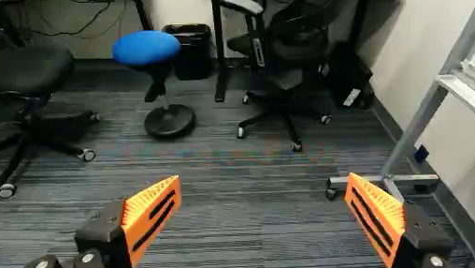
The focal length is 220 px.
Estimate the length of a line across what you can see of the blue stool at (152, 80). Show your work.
Real size ~ 61.1 cm
Edge pixels: (142, 30), (165, 138)
Apparent size = sqrt((165 - 142)**2 + (138 - 30)**2) = 110 px
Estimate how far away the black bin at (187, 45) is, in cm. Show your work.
Real size ~ 44.8 cm
Edge pixels: (186, 24), (189, 78)
Apparent size = sqrt((189 - 186)**2 + (78 - 24)**2) = 54 px
Distance = focal length * real size / apparent size = 220 * 44.8 / 54 = 182.5 cm
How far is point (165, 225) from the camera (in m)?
1.016
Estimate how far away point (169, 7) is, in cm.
182.3
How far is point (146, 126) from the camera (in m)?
1.428
